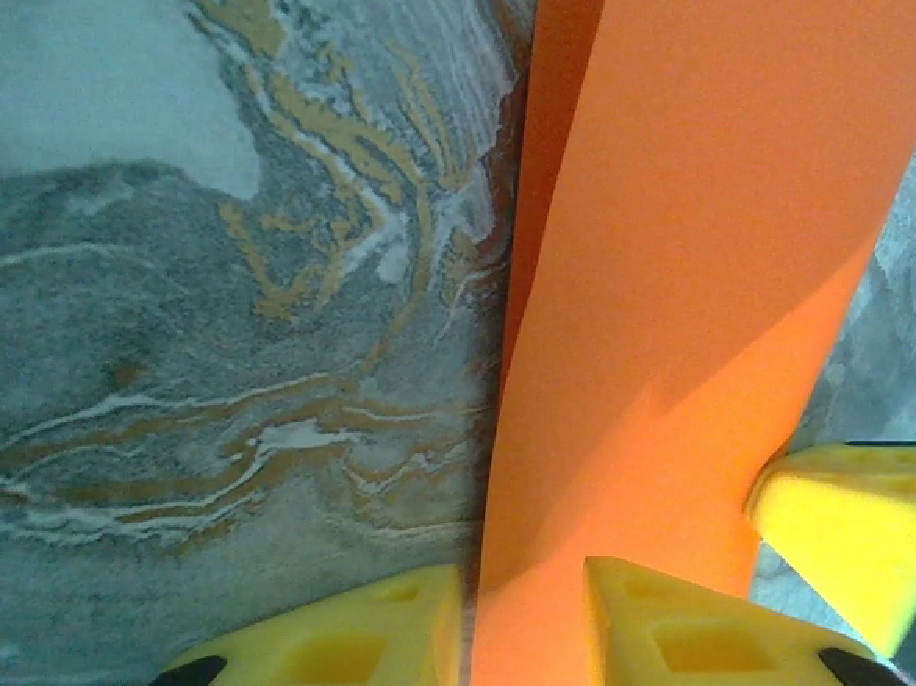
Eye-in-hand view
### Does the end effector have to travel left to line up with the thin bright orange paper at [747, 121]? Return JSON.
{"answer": false}

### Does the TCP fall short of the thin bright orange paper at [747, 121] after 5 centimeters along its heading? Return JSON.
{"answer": false}

